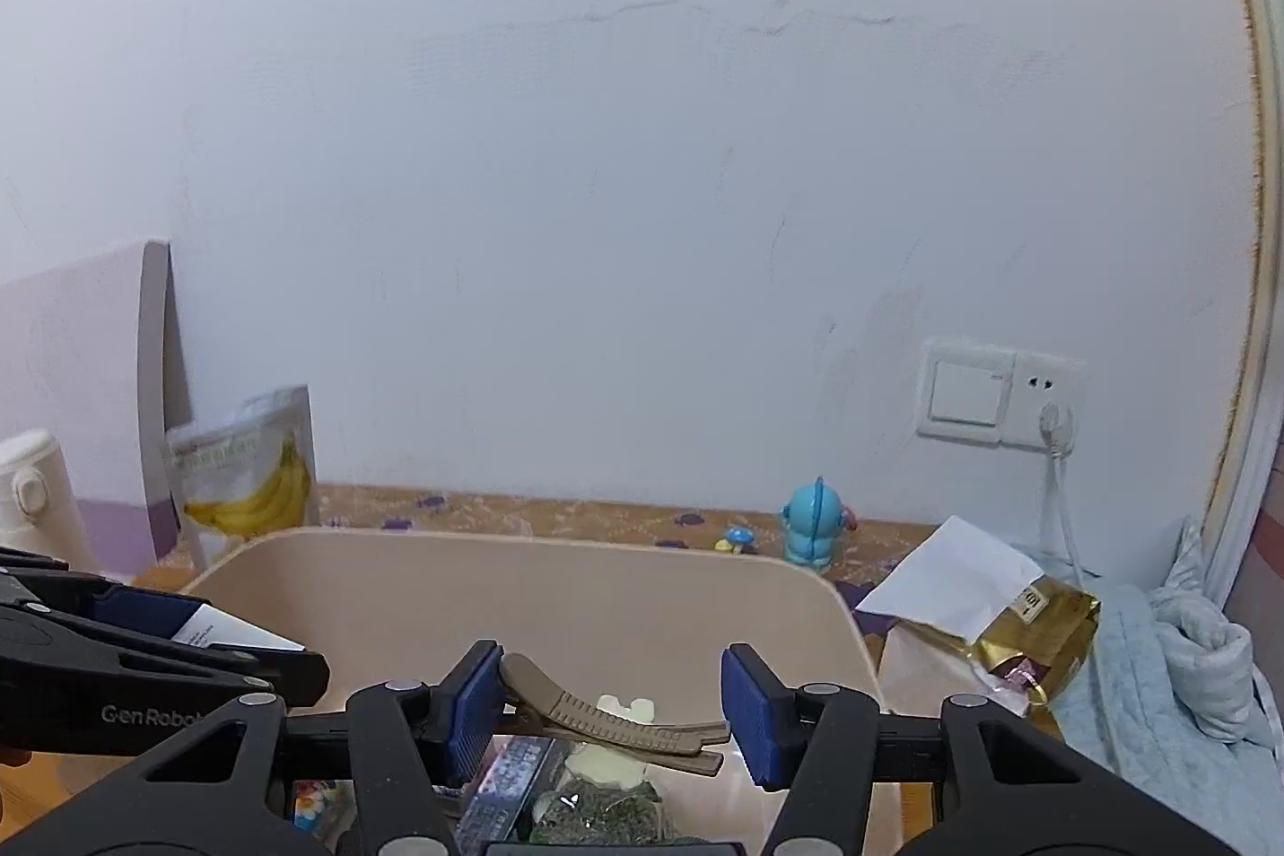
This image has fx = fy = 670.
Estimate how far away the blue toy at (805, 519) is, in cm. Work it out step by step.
True size ≈ 4.9 cm
Edges: (785, 506), (834, 539)
Size in pixels = √((834 − 785)² + (539 − 506)²) = 59 px
Distance = focal length × true size ÷ size in pixels = 670 × 4.9 ÷ 59 = 55.6 cm
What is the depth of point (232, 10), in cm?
47.6
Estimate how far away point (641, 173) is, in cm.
51.9
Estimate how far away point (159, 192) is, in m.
0.573
